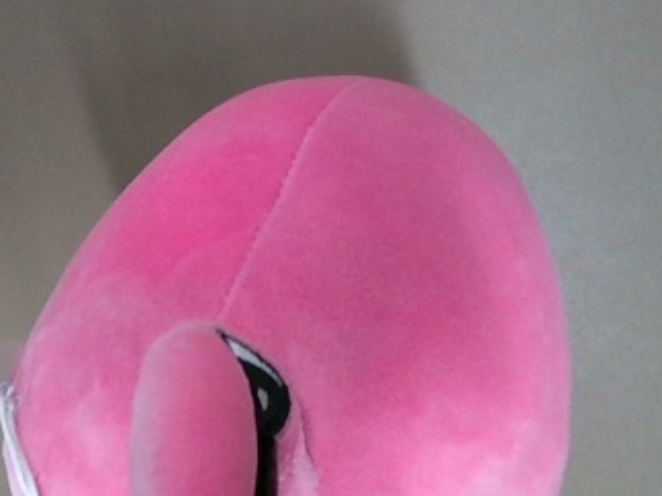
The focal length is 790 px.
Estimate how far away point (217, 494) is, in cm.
12.4
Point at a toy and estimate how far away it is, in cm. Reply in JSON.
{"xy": [193, 458], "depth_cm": 13.0}
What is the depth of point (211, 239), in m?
0.189
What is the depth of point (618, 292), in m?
0.421
